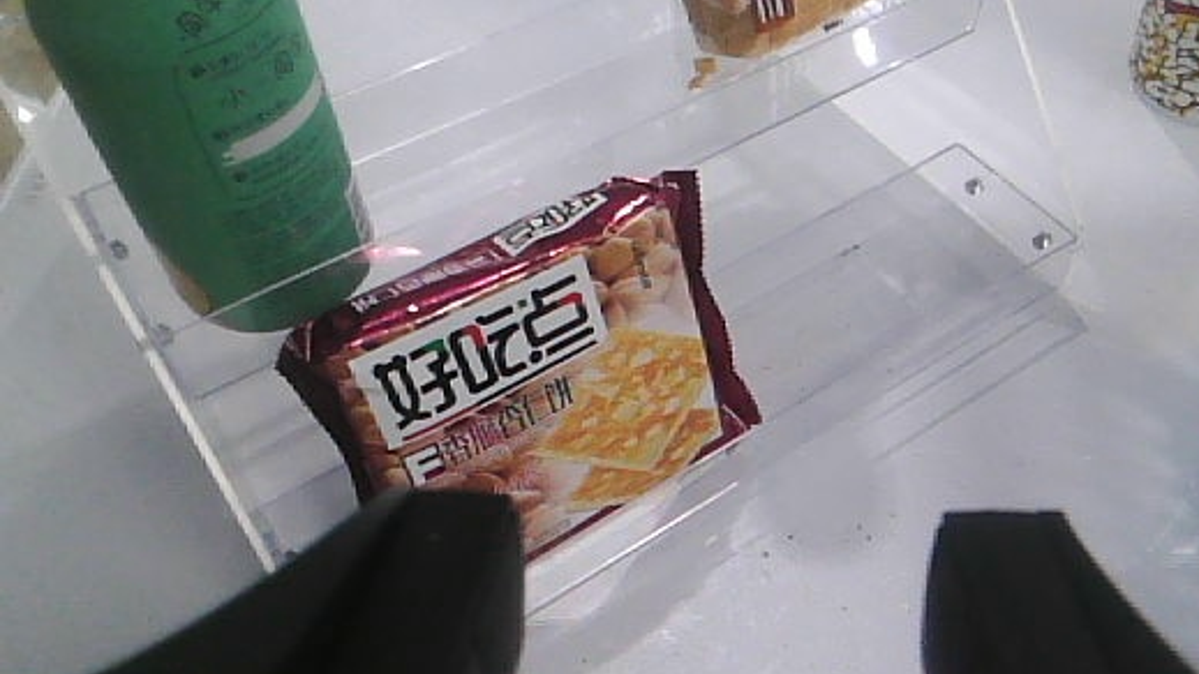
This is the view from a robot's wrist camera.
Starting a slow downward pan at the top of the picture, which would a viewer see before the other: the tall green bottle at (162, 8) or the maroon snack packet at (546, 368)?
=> The tall green bottle
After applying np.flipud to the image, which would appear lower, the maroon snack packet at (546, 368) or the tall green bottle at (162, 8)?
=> The tall green bottle
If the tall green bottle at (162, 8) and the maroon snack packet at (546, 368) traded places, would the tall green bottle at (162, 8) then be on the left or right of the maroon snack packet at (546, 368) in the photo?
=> Right
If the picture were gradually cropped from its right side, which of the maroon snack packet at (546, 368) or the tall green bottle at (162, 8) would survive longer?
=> The tall green bottle
